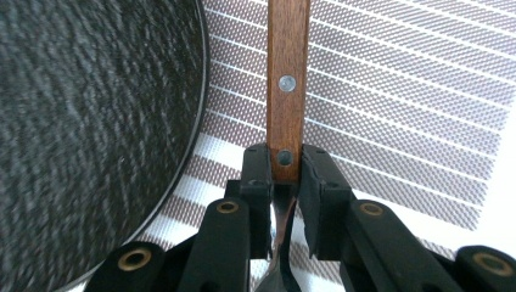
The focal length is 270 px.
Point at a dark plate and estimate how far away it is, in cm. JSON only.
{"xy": [105, 63], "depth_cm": 13.6}
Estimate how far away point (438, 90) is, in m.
0.136
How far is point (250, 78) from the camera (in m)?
0.141
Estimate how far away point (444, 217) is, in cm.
12.9
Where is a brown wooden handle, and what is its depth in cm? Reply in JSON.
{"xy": [280, 135], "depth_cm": 8.9}
